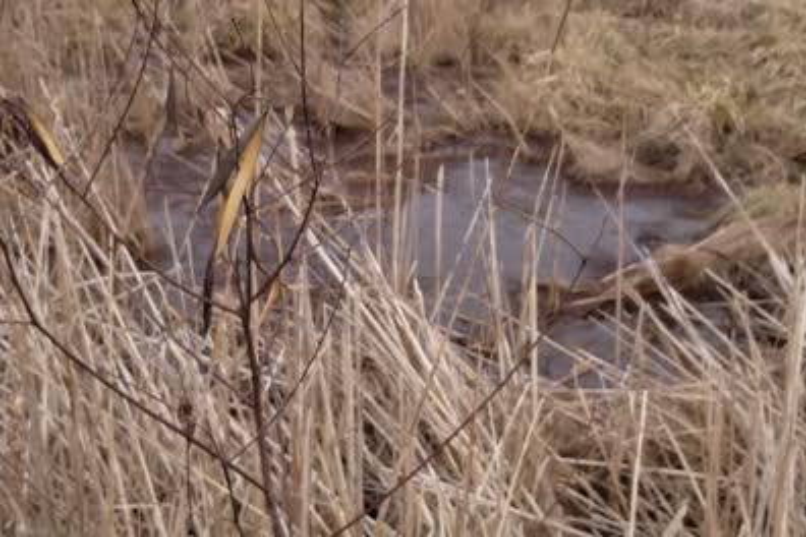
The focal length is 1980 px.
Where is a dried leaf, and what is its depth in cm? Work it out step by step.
Location: (241, 184)
Edge pixels: (214, 257), (265, 110)
Apparent size = √((265 - 214)² + (257 - 110)²) = 156 px
Actual size ≈ 8.0 cm
Distance from the camera = focal length · actual size / apparent size = 1980 · 8.0 / 156 = 101.5 cm
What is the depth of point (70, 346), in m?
1.414
